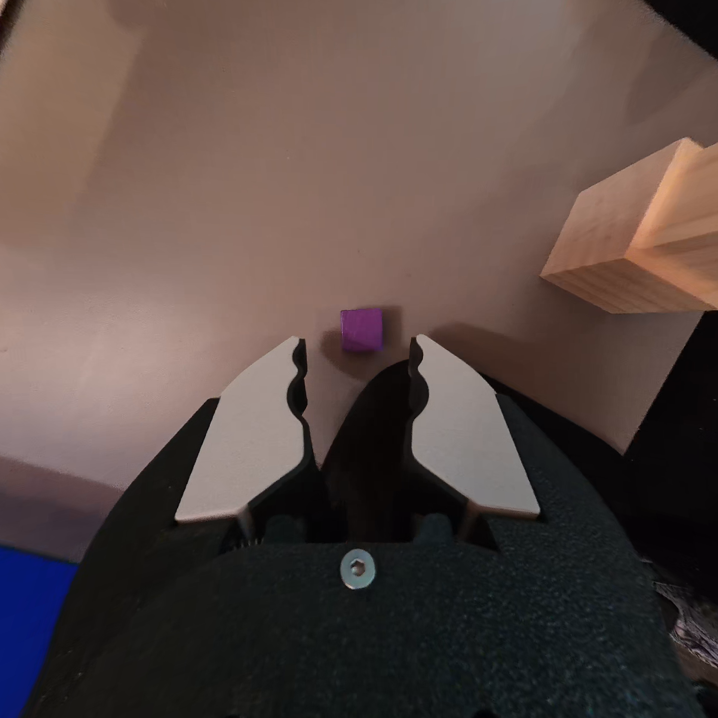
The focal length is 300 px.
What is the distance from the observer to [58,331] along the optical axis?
0.495ft

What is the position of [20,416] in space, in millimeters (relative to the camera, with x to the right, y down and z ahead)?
(-172, 29, 154)

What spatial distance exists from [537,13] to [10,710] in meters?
0.365

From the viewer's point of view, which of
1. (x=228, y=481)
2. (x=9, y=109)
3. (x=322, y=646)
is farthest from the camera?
(x=9, y=109)

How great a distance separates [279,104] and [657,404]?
275 millimetres

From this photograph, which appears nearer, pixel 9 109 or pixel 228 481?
pixel 228 481

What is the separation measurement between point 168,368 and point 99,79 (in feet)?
0.452

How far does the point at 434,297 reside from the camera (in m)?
0.166

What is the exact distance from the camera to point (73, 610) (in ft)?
0.160

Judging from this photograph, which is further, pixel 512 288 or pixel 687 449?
pixel 687 449

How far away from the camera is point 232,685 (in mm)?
39

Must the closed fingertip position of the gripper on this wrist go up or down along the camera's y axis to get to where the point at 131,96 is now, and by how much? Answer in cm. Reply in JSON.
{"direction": "up", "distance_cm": 11.5}

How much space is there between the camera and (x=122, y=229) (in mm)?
148

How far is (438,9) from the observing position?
0.150 meters

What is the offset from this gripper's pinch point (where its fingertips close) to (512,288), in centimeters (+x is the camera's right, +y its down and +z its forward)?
(8.7, -3.1, 2.5)

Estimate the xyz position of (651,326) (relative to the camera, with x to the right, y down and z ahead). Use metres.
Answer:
(0.174, -0.019, 0.179)

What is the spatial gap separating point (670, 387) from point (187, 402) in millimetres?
284

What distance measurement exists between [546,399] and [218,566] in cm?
18.6

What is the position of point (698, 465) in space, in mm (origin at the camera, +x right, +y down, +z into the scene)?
(216, 67, 191)

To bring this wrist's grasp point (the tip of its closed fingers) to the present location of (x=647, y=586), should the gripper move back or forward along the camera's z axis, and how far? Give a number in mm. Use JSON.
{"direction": "back", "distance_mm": 94}

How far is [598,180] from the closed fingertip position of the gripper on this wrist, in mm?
162

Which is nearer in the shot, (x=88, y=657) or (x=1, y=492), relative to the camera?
(x=88, y=657)

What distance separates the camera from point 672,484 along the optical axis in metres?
0.191

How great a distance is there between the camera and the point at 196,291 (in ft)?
0.509

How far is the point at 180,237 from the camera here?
151 millimetres

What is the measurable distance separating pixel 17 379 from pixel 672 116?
373mm

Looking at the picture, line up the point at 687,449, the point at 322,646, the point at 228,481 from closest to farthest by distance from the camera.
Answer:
1. the point at 322,646
2. the point at 228,481
3. the point at 687,449
